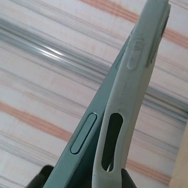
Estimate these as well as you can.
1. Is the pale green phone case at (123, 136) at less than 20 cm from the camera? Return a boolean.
true
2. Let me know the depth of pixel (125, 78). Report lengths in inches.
Approximately 3.4 in.
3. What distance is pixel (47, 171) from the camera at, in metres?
Estimated at 0.202 m.
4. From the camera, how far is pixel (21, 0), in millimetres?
655 mm from the camera.
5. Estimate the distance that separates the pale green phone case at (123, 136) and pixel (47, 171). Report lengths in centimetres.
Approximately 14.8 cm.
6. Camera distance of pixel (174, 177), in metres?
It's roughly 0.617 m from the lens.
